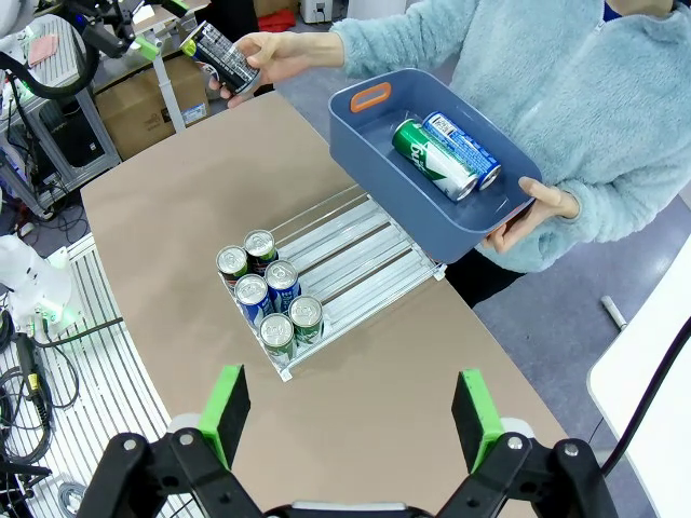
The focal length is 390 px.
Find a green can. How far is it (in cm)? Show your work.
Position in the image: (414, 142)
Endpoints: (397, 127), (470, 192)
Span in pixels = sqrt((470 - 397)^2 + (192 - 127)^2) = 98 px
Real span ≈ 13.8 cm
Depth = focal length * real span / span in pixels = 390 * 13.8 / 98 = 54.9 cm
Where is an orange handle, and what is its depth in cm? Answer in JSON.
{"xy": [375, 94], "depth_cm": 55.0}
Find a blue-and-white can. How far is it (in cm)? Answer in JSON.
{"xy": [439, 126], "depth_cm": 53.5}
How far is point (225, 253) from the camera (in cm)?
63.4
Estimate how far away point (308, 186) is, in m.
0.851
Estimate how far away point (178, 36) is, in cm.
183.5
